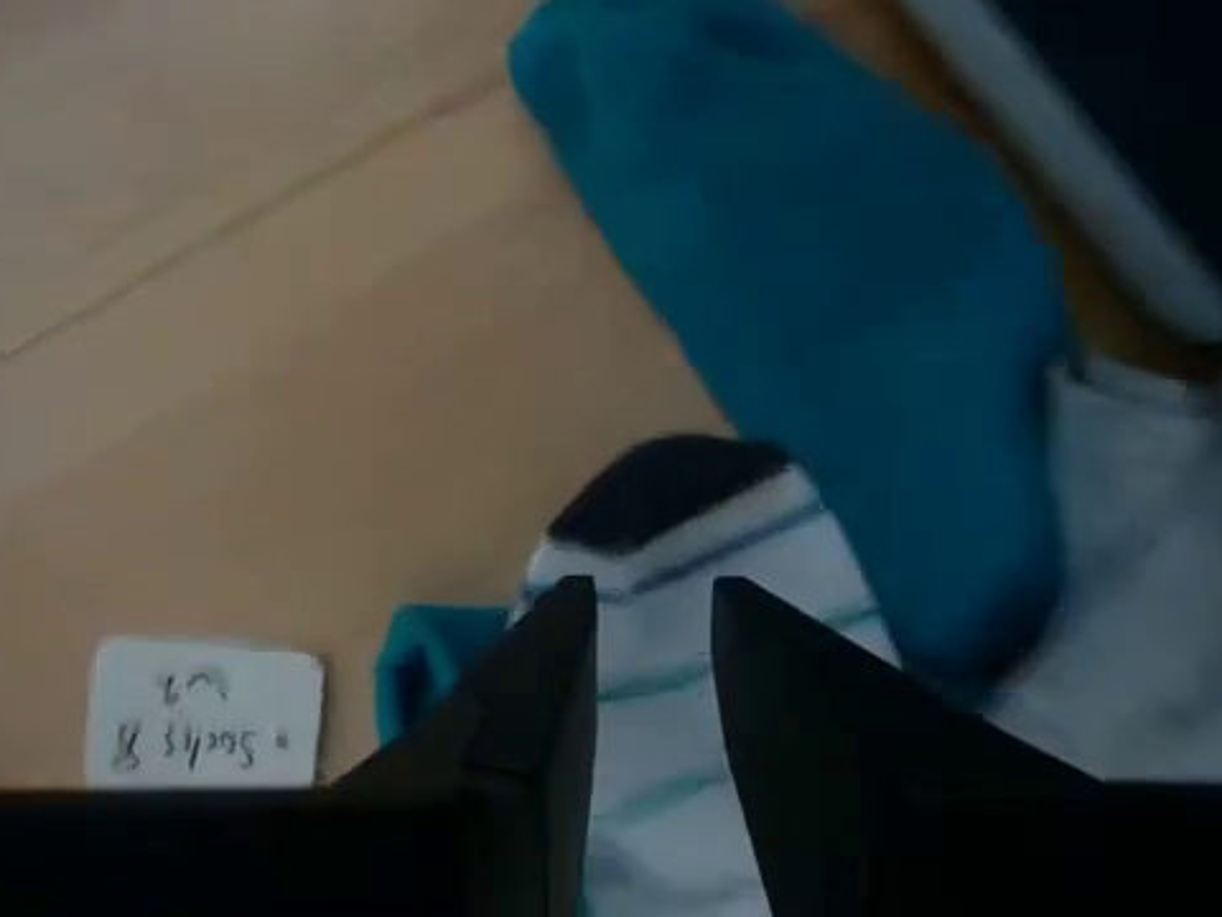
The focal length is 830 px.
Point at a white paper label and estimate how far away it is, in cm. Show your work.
Position in the image: (210, 714)
Edge pixels: (87, 711), (324, 711)
Span in the image = 324 - 87 = 237 px
Real span ≈ 4.7 cm
Depth = focal length * real span / span in the image = 830 * 4.7 / 237 = 16.5 cm
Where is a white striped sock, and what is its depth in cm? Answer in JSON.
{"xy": [650, 739], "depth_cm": 15.1}
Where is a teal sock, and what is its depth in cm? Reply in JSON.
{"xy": [831, 281], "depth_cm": 16.1}
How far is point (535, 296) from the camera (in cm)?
16.7
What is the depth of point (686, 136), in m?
0.161
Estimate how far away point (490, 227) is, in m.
0.168
